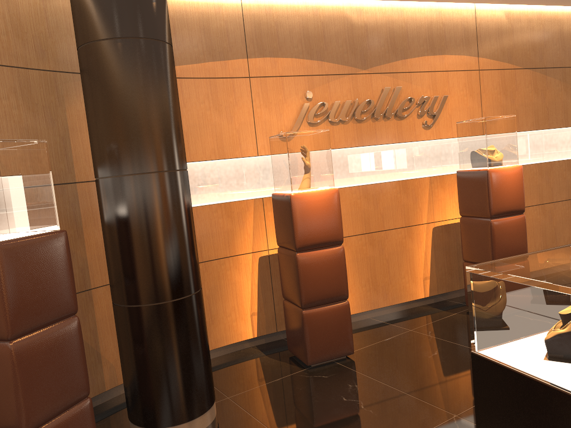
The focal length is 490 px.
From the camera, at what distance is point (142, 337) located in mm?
3193

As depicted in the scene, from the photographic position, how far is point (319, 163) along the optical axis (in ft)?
13.6

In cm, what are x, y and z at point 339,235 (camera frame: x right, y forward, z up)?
(46, 421, -18)

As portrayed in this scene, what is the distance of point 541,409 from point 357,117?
12.1ft

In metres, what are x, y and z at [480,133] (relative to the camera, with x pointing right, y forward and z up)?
(1.92, 4.85, 0.79)

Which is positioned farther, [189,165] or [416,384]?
[189,165]

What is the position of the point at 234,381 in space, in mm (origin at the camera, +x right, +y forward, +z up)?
(-424, 4105, -1391)

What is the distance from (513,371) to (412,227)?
11.9 ft

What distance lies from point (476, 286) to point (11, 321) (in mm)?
2169

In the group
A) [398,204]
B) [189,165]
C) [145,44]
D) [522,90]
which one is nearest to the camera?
[145,44]

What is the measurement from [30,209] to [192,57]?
2359 mm

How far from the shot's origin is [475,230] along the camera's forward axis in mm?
5040

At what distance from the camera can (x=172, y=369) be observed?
10.6 ft

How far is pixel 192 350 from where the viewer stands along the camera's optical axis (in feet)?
10.9

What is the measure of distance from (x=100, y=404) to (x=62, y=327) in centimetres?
154

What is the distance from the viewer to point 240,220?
471 cm

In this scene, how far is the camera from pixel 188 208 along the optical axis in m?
3.36

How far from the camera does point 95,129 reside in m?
3.13

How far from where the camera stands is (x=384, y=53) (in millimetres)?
5216

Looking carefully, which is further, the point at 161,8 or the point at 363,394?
the point at 363,394

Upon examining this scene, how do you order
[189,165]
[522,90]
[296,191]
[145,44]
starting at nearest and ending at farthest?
[145,44], [296,191], [189,165], [522,90]

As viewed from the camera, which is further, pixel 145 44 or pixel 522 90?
pixel 522 90

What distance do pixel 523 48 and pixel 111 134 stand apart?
16.7ft
